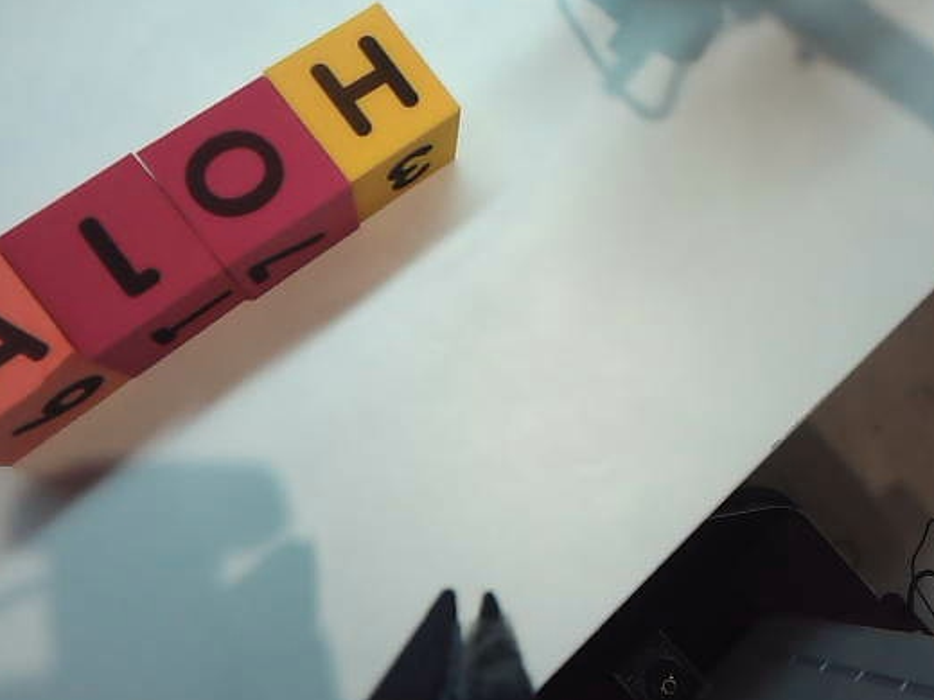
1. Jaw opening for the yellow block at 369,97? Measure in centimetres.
Approx. 4.5 cm.
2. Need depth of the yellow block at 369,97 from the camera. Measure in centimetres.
Approx. 27.3 cm.
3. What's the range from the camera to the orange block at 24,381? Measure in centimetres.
Approx. 25.0 cm.
